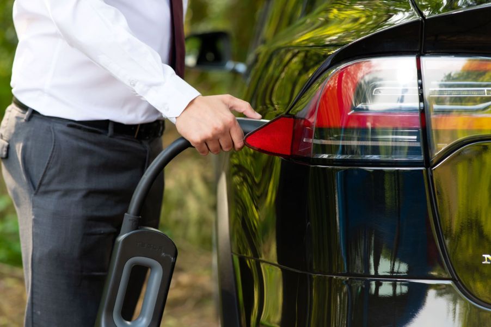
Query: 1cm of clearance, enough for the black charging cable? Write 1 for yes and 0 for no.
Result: 0
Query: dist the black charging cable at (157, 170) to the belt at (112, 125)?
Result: About 22cm, straight-line.
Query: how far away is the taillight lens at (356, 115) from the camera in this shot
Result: It's 148cm away.
